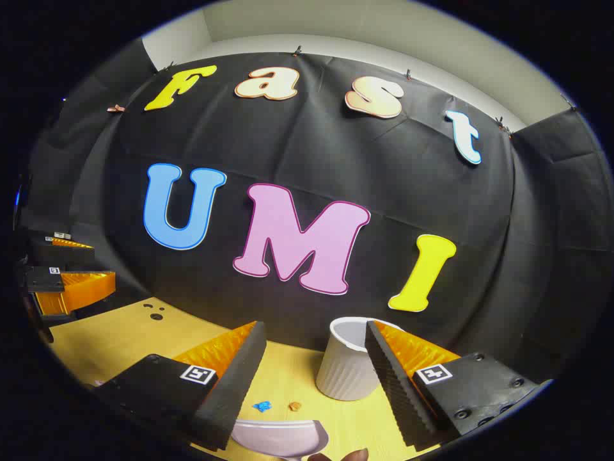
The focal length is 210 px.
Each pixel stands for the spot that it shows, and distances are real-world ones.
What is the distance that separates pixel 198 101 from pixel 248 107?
213 millimetres

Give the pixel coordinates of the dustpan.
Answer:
[280,436]

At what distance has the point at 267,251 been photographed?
557mm

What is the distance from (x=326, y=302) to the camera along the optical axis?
22.83 inches

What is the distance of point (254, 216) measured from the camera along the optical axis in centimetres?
53.9

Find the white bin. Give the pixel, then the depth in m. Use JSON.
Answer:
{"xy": [346, 368], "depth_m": 0.356}

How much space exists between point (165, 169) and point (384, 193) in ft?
2.242

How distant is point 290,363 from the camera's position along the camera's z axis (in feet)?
1.753

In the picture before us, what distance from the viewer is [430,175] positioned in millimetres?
524

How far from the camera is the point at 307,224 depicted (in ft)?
1.796

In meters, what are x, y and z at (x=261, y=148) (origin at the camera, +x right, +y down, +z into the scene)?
(-0.130, -0.260, 0.525)

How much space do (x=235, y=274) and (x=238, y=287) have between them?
1.91 inches

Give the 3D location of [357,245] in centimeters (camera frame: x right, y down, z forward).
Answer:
(14.1, 4.7, 55.4)

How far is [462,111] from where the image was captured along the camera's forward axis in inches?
19.33

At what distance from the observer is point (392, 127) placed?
0.513m

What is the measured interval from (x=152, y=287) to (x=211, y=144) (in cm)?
63.4
